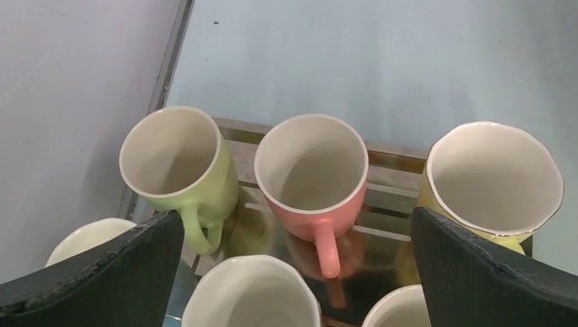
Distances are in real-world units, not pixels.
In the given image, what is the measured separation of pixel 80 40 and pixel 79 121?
0.080 m

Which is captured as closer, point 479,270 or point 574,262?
point 479,270

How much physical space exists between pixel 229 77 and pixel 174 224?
1.174 feet

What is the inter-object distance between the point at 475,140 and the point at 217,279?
20.1cm

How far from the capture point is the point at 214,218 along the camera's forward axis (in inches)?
13.58

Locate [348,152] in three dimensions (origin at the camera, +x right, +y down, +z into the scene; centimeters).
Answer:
(4.6, -0.9, 31.0)

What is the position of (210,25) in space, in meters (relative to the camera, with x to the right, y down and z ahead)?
(-0.101, -0.178, 0.524)

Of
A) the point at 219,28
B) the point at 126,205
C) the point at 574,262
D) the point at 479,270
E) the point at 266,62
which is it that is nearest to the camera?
the point at 479,270

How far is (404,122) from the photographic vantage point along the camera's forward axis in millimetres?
414

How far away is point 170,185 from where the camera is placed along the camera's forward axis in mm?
369

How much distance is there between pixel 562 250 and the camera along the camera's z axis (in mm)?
332

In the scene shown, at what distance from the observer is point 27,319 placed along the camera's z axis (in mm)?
66

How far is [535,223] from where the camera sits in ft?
0.780

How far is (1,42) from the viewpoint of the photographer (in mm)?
321

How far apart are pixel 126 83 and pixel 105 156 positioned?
0.095 meters

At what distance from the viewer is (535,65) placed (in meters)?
0.425

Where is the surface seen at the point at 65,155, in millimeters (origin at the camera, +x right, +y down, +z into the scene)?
(-213, -8, 388)

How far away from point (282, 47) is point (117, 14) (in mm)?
192

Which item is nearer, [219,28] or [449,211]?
[449,211]

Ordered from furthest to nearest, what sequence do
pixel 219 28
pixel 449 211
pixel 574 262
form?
pixel 219 28 > pixel 574 262 > pixel 449 211

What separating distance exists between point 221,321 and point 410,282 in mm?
160

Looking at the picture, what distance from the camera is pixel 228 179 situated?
33.1 cm

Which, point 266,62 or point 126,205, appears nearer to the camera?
point 126,205
